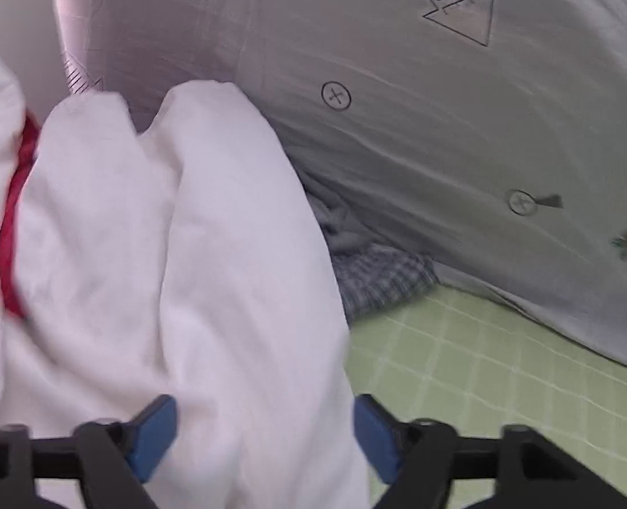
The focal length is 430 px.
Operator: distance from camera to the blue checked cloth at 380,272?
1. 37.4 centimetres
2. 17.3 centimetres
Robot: 1. 37.4 centimetres
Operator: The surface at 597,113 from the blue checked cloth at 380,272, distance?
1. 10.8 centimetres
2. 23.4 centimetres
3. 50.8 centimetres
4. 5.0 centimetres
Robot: 2. 23.4 centimetres
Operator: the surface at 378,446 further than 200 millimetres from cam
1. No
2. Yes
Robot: 1. No
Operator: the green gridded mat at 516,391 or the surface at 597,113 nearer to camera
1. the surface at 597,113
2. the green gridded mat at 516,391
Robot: 1. the surface at 597,113
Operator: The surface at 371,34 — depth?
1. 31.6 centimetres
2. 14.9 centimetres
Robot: 1. 31.6 centimetres
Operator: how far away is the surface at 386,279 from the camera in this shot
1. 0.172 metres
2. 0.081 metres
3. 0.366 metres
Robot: 3. 0.366 metres
